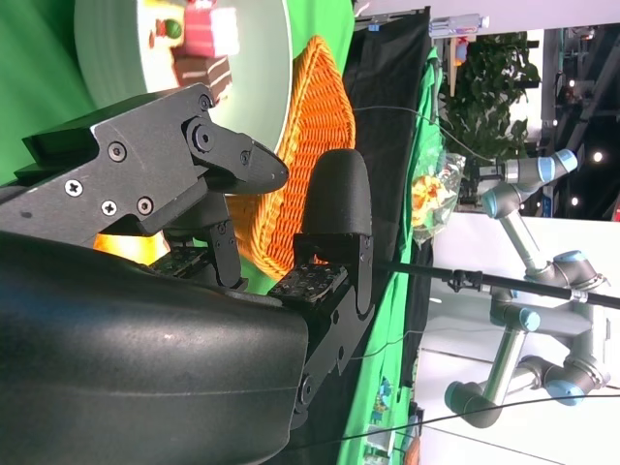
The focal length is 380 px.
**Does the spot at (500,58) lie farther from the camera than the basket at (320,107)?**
Yes.

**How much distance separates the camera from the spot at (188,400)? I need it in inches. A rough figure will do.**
About 3 inches.

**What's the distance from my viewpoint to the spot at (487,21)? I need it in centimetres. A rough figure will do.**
About 115 centimetres.

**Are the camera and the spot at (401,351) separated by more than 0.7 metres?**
Yes.

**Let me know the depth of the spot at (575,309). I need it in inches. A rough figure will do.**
About 56 inches.

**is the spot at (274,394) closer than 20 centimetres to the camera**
Yes.

